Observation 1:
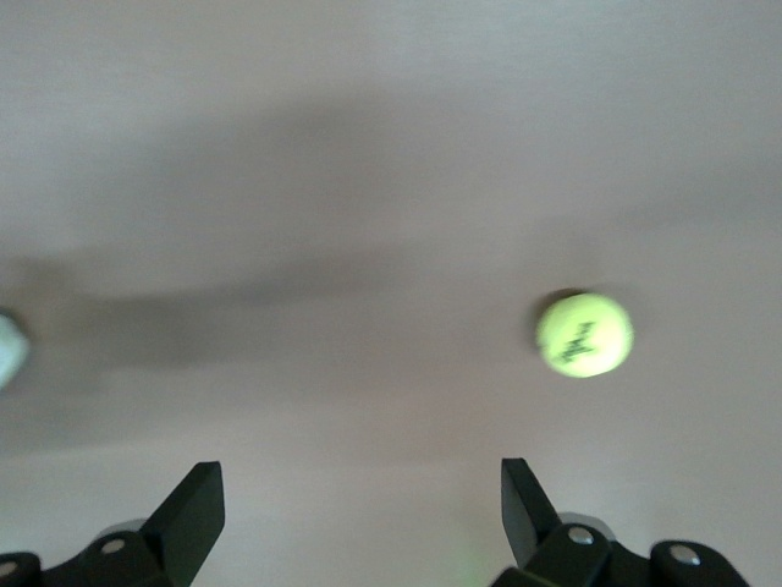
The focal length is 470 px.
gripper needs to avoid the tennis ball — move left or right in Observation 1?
Left
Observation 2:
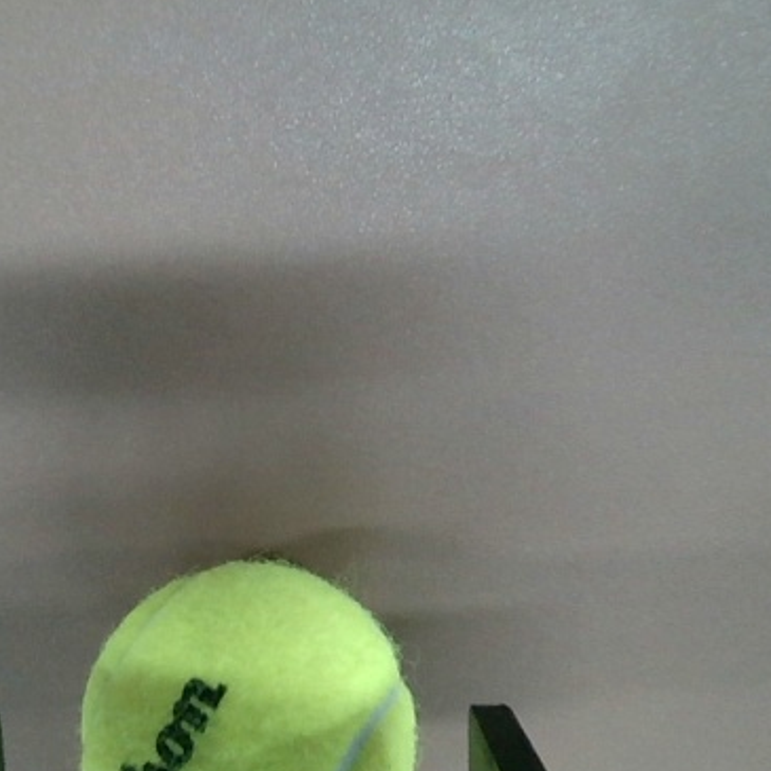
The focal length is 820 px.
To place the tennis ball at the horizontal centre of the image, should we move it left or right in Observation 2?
Right
